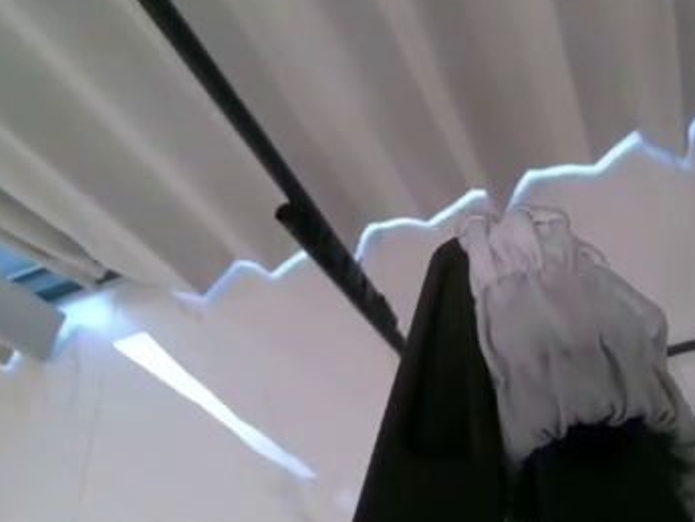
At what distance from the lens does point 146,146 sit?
4.767 ft

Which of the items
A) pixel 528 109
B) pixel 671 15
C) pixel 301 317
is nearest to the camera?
pixel 671 15

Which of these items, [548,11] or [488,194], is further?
[488,194]

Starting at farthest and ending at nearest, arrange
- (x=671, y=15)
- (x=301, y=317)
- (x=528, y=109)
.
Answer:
1. (x=301, y=317)
2. (x=528, y=109)
3. (x=671, y=15)

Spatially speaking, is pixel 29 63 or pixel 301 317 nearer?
pixel 29 63

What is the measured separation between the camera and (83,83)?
1.33m

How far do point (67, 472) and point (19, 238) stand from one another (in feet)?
1.93

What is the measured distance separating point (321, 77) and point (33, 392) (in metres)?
1.21

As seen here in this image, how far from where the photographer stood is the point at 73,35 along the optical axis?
123.6 cm

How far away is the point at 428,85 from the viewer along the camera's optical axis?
52.10 inches

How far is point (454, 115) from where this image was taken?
135.4cm

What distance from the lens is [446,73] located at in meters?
1.27

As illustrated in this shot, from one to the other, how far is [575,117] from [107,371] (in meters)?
1.34

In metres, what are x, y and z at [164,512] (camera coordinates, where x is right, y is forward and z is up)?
(-0.395, 1.487, -0.555)

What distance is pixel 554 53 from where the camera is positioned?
4.147ft

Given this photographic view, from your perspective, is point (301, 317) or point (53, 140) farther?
point (301, 317)

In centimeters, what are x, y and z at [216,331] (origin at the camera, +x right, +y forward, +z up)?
(-32.2, 171.6, -18.1)

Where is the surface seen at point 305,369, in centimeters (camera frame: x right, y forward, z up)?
(-8.9, 153.5, -25.3)

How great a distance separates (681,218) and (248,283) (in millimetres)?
1071

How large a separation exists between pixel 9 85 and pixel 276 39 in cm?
52.1

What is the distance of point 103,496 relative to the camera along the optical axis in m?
1.58

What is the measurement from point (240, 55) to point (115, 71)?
23.7cm

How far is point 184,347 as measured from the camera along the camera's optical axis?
5.693ft
